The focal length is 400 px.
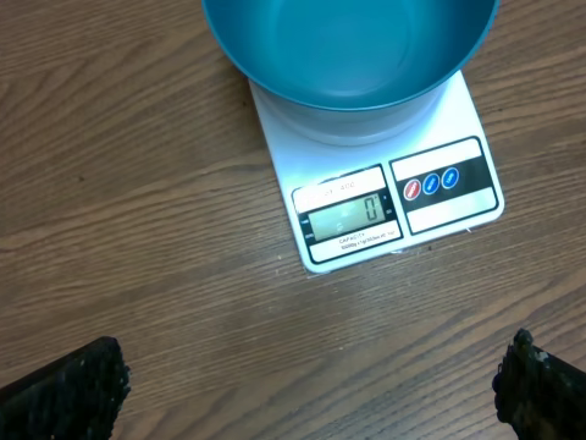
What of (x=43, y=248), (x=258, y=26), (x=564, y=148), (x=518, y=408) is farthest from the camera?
(x=43, y=248)

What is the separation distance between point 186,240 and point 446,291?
198 millimetres

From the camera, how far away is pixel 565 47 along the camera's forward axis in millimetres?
300

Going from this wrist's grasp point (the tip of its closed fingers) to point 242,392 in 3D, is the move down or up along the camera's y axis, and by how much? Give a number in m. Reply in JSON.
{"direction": "down", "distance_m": 0.091}

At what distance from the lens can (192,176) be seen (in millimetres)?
312

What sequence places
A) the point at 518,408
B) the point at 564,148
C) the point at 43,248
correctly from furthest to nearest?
the point at 43,248 → the point at 564,148 → the point at 518,408

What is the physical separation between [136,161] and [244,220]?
9.8 cm

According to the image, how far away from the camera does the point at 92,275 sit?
308 mm

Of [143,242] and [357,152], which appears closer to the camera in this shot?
[357,152]

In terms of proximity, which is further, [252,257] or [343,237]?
[252,257]

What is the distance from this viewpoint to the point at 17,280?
313 millimetres

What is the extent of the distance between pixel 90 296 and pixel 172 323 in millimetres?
66

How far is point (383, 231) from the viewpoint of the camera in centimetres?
27.8

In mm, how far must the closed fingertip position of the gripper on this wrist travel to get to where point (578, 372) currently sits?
54

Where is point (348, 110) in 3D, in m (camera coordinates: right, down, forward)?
(0.028, -0.056, 0.200)

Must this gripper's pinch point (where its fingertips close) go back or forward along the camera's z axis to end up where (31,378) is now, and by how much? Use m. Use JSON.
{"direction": "back", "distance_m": 0.020}

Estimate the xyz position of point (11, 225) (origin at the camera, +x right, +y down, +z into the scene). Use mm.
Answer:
(-216, 4, 319)

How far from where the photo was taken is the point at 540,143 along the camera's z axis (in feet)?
0.96

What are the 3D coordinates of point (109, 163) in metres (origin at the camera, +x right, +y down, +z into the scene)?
(-0.143, -0.044, 0.319)

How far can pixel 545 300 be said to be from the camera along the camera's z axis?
0.28m

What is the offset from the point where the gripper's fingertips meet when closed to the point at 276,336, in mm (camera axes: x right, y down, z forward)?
(-17, 51, 196)

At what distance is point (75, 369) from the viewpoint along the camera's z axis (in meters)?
0.08

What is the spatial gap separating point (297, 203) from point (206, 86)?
125 millimetres

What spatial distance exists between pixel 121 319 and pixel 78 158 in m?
0.13

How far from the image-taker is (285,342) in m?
0.29

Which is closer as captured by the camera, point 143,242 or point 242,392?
point 242,392

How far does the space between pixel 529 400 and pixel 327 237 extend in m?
0.20
